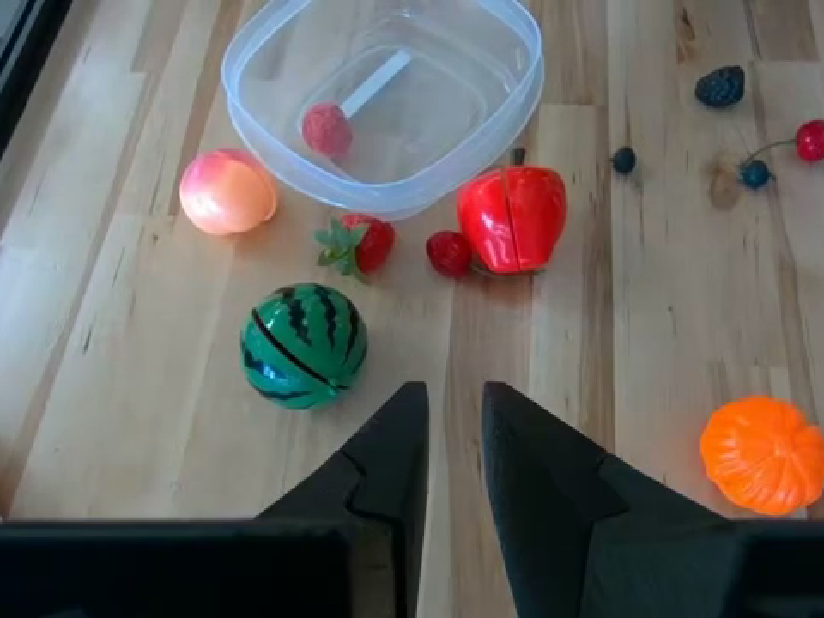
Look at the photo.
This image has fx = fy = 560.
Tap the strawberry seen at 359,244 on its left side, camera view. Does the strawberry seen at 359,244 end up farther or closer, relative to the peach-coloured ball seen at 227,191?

farther

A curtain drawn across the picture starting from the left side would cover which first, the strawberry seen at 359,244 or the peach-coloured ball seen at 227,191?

the peach-coloured ball

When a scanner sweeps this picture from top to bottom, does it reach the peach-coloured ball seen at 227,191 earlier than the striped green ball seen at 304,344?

yes

